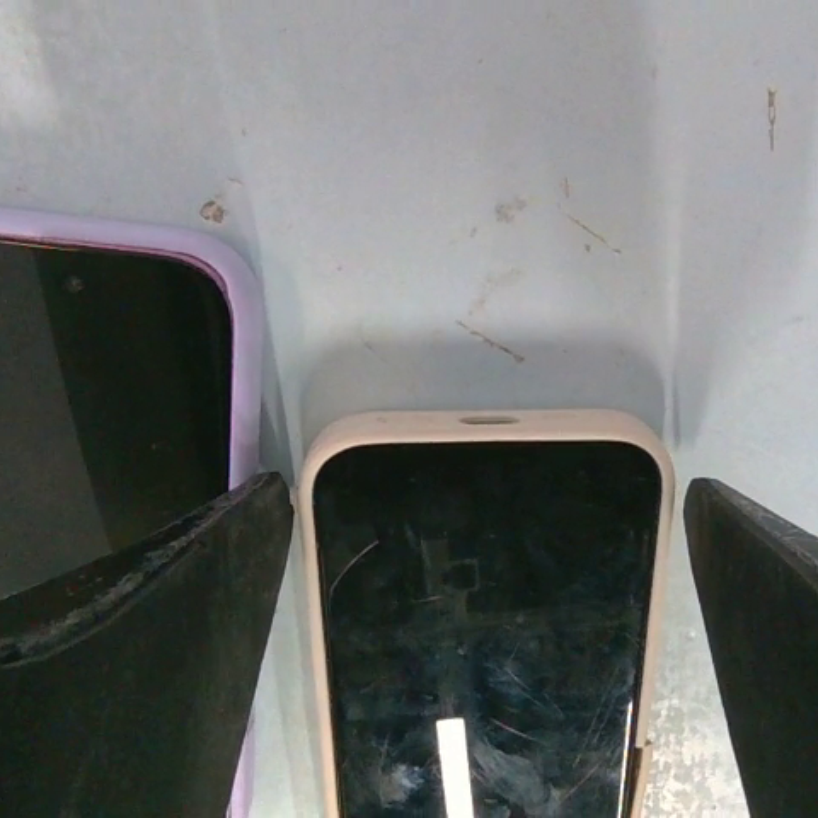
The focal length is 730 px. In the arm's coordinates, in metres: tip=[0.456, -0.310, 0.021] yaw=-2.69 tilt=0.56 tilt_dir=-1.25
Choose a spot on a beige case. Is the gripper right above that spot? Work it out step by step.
Beige case: pixel (564, 425)
Going straight down, the gripper lands at: (480, 497)
Gap right in the image ≈ 0.017 m
Gap up in the image ≈ 0.014 m
Image right, in the arm's axes = (cos(yaw), sin(yaw)) = (cos(-2.69), sin(-2.69)) = (-0.900, -0.436)
Image up, in the arm's axes = (-sin(yaw), cos(yaw)) = (0.436, -0.900)
Move = gap right * image right + gap up * image up = 0.017 * (-0.900, -0.436) + 0.014 * (0.436, -0.900) = (-0.009, -0.020) m
New position = tip + move = (0.456, -0.310) + (-0.009, -0.020) = (0.447, -0.330) m
Distance to move = sqrt((-0.009)^2 + (-0.020)^2) = 0.022 m
Lined up (within 0.02 m)? 0.022 >= 0.02, so no
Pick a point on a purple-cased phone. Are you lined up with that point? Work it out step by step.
Purple-cased phone: pixel (2, 222)
Going straight down, the gripper lands at: (480, 497)
Gap right in the image ≈ -0.083 m
Gap up in the image ≈ 0.056 m
Image right, in the arm's axes = (cos(yaw), sin(yaw)) = (cos(-2.69), sin(-2.69)) = (-0.900, -0.436)
Image up, in the arm's axes = (-sin(yaw), cos(yaw)) = (0.436, -0.900)
Move = gap right * image right + gap up * image up = -0.083 * (-0.900, -0.436) + 0.056 * (0.436, -0.900) = (0.099, -0.014) m
New position = tip + move = (0.456, -0.310) + (0.099, -0.014) = (0.555, -0.324) m
Distance to move = sqrt(0.099^2 + (-0.014)^2) = 0.100 m
Lined up (within 0.02 m)? 0.100 >= 0.02, so no
